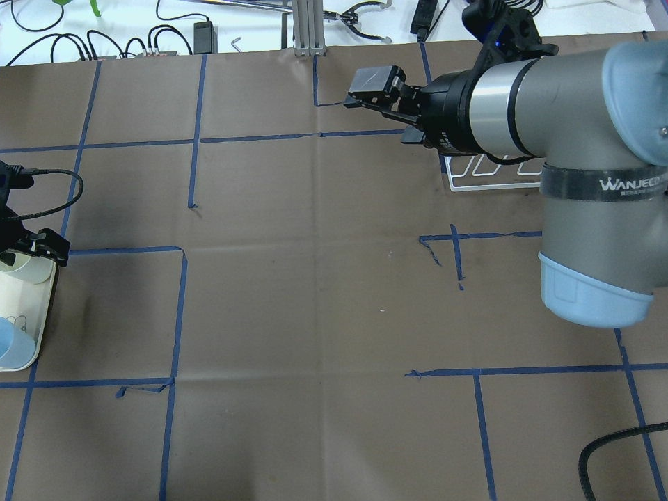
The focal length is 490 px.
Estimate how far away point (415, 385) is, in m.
0.77
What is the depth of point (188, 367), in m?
0.80
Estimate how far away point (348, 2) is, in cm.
124.4
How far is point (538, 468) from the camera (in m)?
0.72
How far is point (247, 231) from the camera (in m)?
0.90
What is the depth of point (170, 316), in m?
0.84
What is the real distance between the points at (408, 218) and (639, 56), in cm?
60.7
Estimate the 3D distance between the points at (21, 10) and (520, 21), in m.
1.38
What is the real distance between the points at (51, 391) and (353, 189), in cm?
63.2
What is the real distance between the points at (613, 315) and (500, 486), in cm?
47.9
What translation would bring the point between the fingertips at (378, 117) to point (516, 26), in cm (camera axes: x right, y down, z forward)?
9.9, -4.0, -14.5
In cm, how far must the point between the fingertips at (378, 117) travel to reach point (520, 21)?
18.2
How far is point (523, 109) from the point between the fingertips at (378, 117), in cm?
23.1
